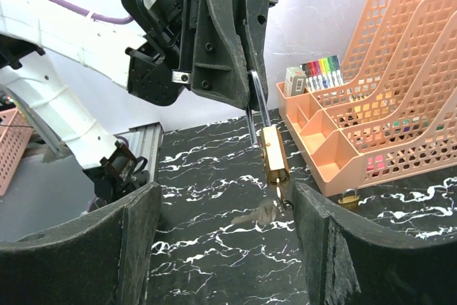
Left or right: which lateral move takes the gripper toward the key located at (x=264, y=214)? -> right
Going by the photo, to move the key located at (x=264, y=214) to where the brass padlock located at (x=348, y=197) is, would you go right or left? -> right
